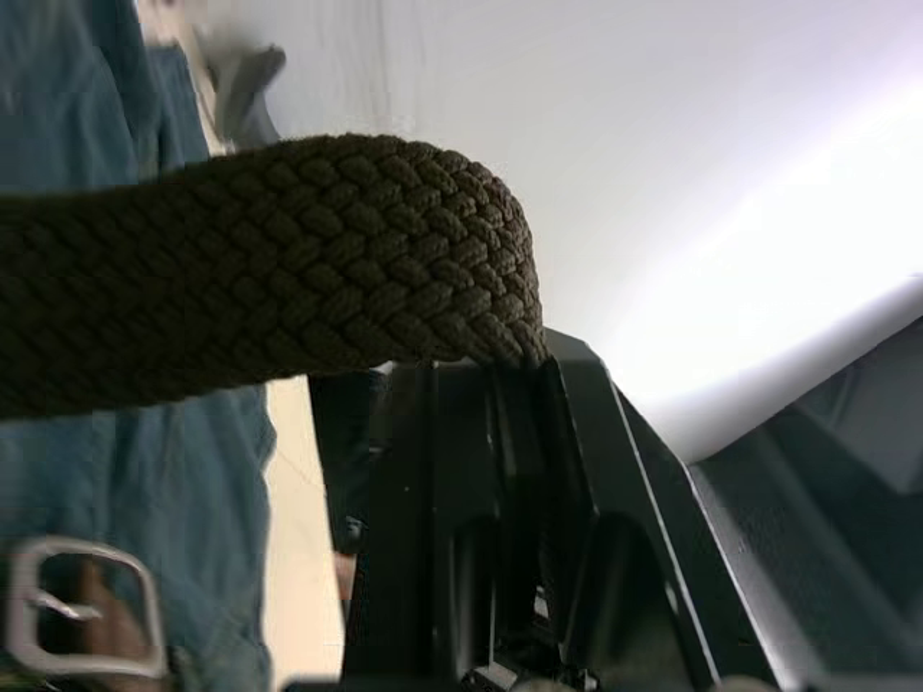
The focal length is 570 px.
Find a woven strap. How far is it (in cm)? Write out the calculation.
Position in the image: (319, 255)
Endpoints: (249, 153), (272, 378)
Size in the image = √((272 − 249)² + (378 − 153)²) = 226 px
Actual size ≈ 2.8 cm
Depth = focal length × actual size / size in the image = 570 × 2.8 / 226 = 7.1 cm
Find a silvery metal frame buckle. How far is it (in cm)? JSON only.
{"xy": [26, 599], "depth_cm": 15.2}
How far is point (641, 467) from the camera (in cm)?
6.3
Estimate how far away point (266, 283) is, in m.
0.067
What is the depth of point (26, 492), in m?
0.174
